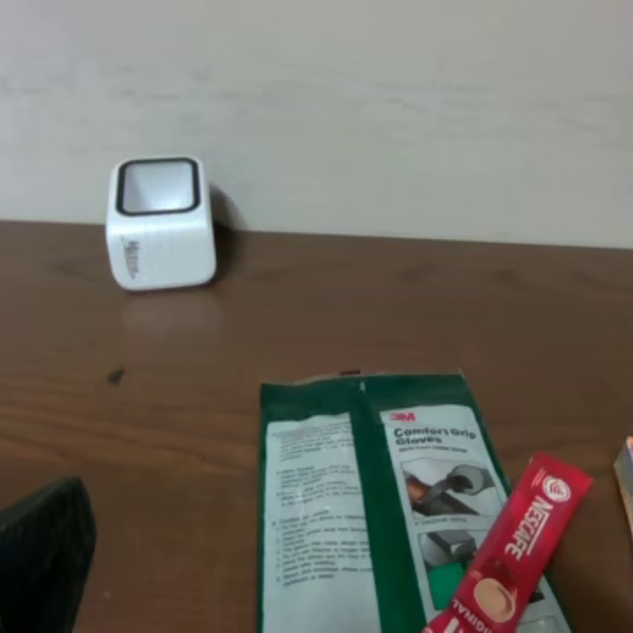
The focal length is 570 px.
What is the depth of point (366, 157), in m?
0.574
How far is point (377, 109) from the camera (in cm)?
54.8
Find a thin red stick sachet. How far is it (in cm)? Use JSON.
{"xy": [521, 542], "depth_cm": 26.7}
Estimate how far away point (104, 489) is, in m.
0.314
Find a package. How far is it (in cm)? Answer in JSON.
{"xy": [384, 484], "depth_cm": 30.1}
